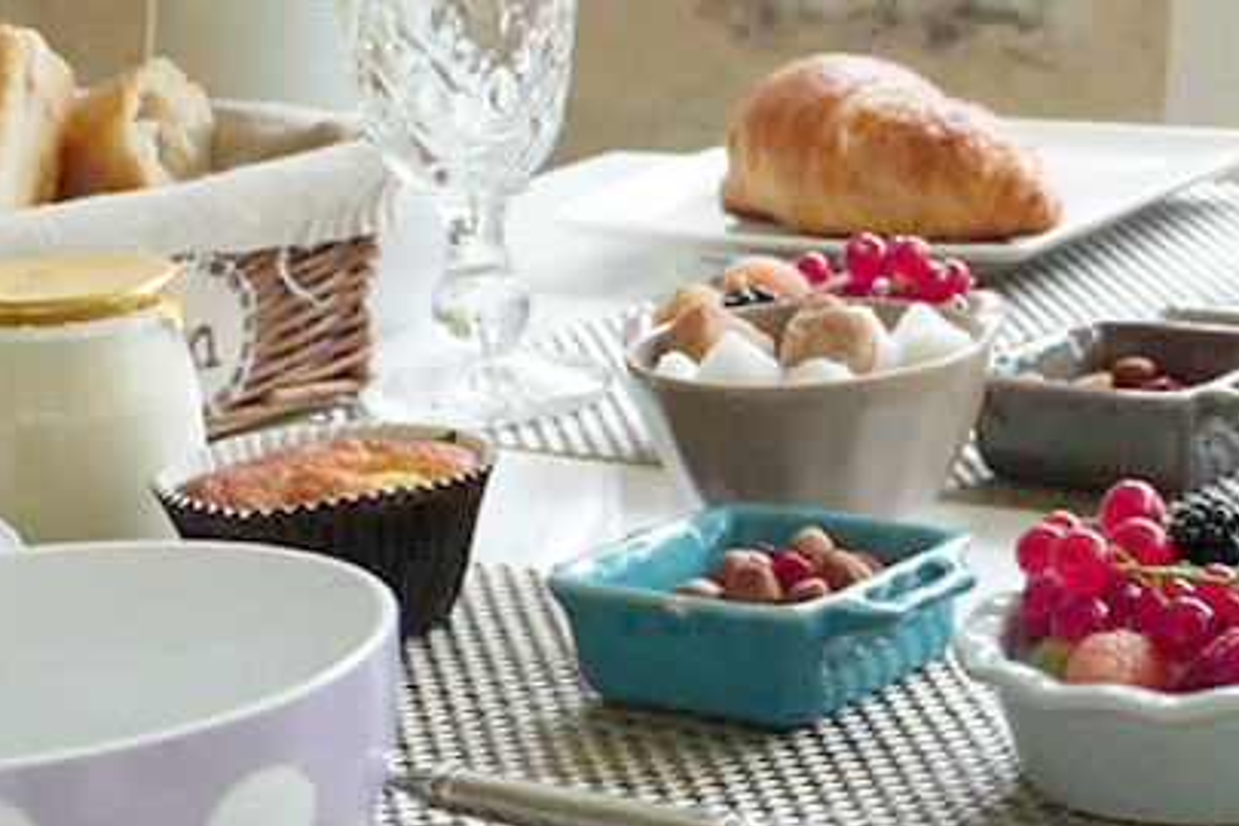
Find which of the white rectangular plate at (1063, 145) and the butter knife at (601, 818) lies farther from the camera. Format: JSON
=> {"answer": "white rectangular plate"}
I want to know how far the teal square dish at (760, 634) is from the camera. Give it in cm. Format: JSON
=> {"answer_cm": 123.0}
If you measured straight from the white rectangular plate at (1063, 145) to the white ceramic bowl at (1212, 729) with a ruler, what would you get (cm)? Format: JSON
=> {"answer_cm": 85.5}
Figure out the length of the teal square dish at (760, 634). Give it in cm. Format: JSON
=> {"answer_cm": 10.4}
